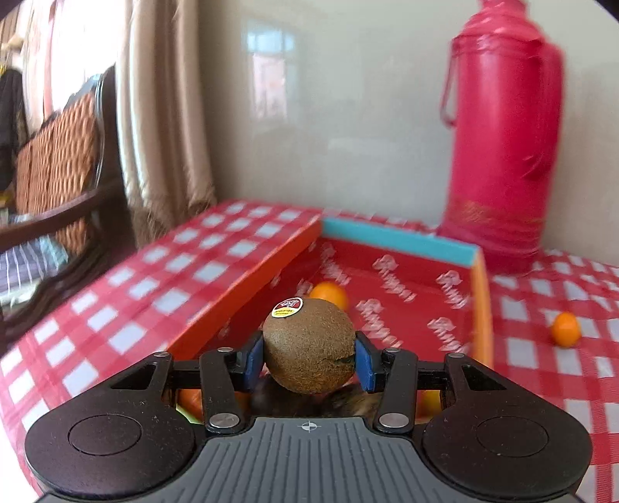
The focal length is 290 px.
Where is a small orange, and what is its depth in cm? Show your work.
Pixel: (329, 290)
Edges: (314, 287), (347, 300)
Size in pixels = √((347 - 314)² + (300 - 287)²) = 35 px
Actual size ≈ 3.1 cm
Distance from the camera = focal length × actual size / size in pixels = 290 × 3.1 / 35 = 25.7 cm
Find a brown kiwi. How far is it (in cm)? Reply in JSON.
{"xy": [310, 344], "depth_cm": 12.5}
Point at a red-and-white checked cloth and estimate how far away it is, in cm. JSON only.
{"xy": [130, 313], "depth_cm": 25.8}
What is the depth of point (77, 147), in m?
0.549
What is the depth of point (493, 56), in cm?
19.5
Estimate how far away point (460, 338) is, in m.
0.223
